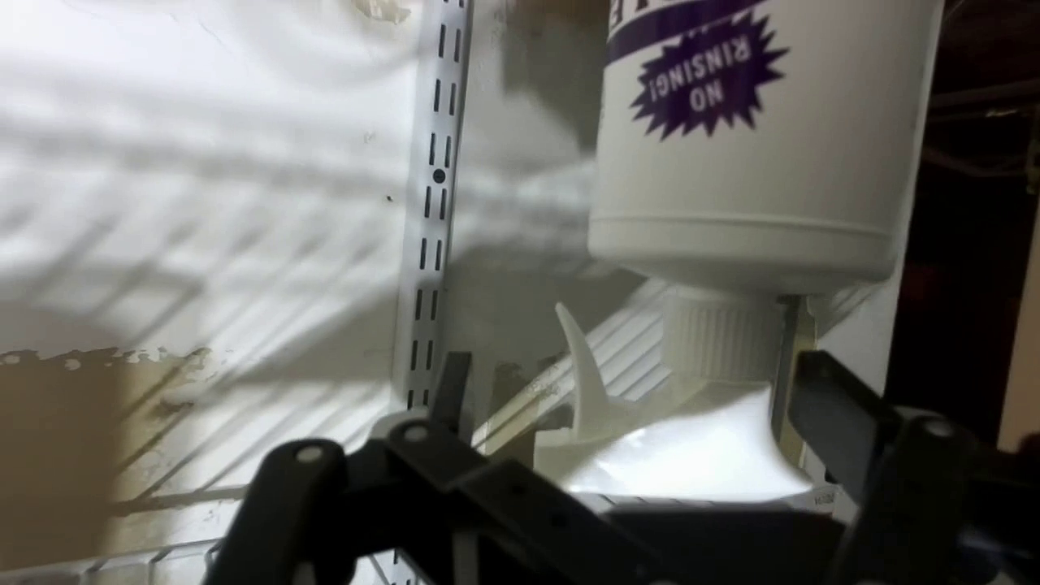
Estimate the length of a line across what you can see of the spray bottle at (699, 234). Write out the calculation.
Actual size ~ 7.2 cm
Edges: (591, 216), (893, 268)
Size in pixels = sqrt((893 - 591)**2 + (268 - 216)**2) = 306 px
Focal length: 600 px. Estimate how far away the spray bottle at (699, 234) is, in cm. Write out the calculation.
Distance from the camera = focal length * actual size / size in pixels = 600 * 7.2 / 306 = 14.1 cm
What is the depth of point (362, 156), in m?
0.35
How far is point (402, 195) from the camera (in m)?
0.36
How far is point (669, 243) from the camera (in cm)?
14.3
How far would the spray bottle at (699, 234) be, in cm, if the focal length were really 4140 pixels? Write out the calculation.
Distance from the camera = focal length * actual size / size in pixels = 4140 * 7.2 / 306 = 97.4 cm
